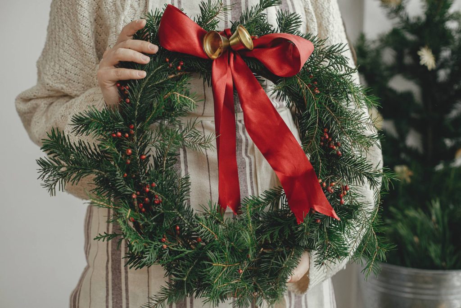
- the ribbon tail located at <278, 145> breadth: 5.2 cm
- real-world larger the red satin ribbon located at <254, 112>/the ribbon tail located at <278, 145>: the red satin ribbon
